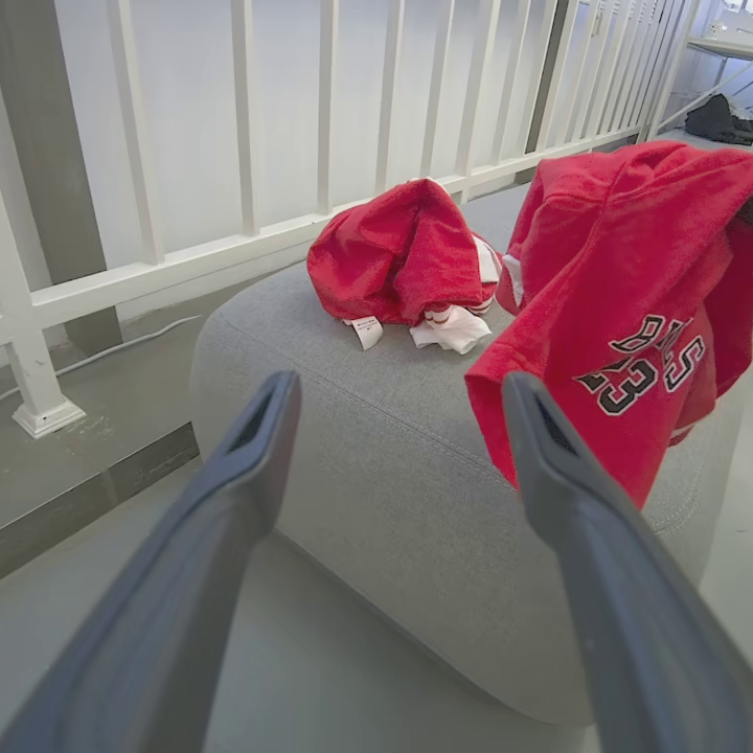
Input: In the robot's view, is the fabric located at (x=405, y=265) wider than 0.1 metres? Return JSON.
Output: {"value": true}
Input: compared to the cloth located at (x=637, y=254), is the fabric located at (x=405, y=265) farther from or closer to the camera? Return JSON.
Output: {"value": "farther"}
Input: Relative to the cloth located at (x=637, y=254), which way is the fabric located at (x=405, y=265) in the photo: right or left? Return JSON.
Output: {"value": "left"}
